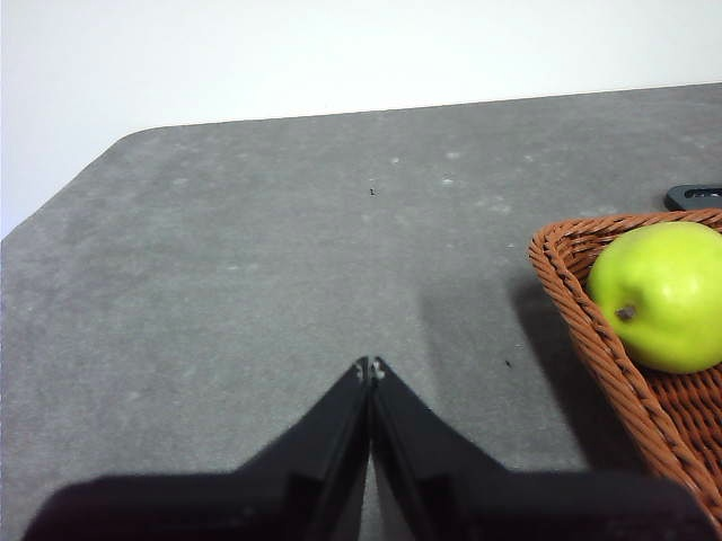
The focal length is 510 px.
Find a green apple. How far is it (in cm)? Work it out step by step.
Position in the image: (656, 281)
Edges: (654, 224), (654, 367)
Size in the image = 367 − 224 = 143 px
True size ≈ 6.9 cm
Distance from the camera = focal length × true size ÷ size in the image = 510 × 6.9 ÷ 143 = 24.6 cm
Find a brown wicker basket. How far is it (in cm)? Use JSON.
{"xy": [666, 440], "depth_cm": 18.4}
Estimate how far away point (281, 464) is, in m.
0.081
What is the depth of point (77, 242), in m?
0.457
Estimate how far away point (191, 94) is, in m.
0.712
